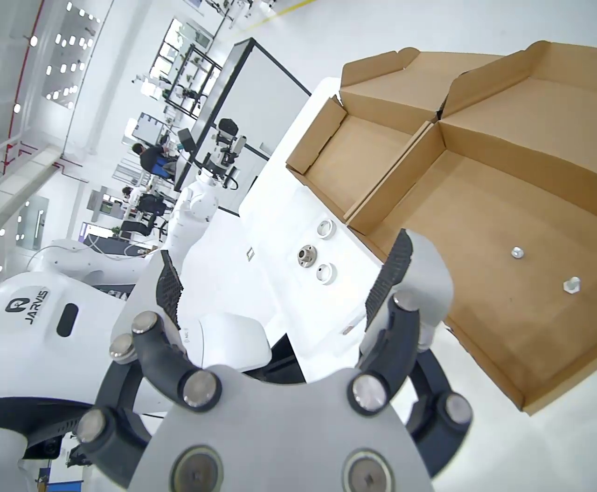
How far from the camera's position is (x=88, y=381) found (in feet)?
1.16

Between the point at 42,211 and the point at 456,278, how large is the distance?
7.20 metres

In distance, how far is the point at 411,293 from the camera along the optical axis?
0.261 feet

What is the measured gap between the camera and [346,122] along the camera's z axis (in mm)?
591

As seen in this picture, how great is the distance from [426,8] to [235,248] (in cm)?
249.5

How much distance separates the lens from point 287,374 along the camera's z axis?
0.92m

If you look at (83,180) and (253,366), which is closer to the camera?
(253,366)

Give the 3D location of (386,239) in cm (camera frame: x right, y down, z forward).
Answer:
(18.5, 0.1, 40.5)

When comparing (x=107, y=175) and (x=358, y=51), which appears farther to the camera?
(x=107, y=175)

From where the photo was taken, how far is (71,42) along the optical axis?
12.886ft

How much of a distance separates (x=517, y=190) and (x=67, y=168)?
23.717 feet

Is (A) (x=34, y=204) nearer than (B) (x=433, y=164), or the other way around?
(B) (x=433, y=164)

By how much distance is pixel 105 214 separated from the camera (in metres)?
5.10

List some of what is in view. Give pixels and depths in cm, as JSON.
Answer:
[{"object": "fasteners", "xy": [517, 253], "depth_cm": 25.4}]

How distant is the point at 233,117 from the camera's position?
96.1 centimetres

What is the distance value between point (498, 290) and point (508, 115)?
237 millimetres

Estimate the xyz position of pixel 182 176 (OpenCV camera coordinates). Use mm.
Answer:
(-472, -289, 1024)

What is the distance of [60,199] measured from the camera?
16.027ft
